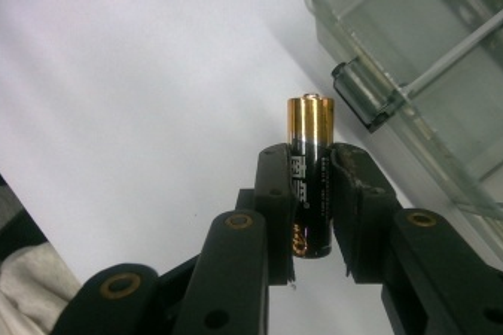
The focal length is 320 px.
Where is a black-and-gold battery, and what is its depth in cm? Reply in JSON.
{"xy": [310, 107], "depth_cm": 8.4}
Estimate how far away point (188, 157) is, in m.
0.15
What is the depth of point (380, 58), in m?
0.14
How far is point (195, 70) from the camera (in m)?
0.15
